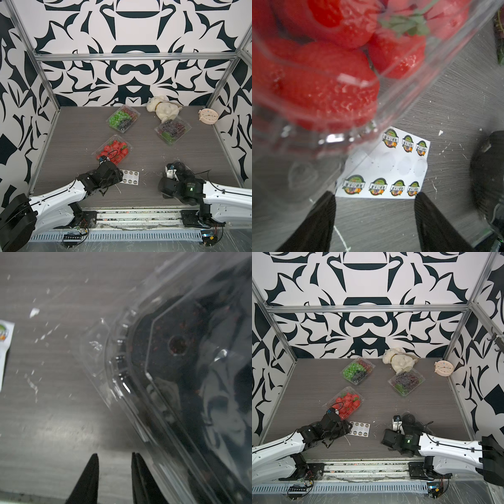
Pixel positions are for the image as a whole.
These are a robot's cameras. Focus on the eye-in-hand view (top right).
What is the distance that the fingertips are from the sticker sheet near column 387, row 165? Roughly is fine. Answer in a sentence. -> The sticker sheet near column 387, row 165 is 60 millimetres away.
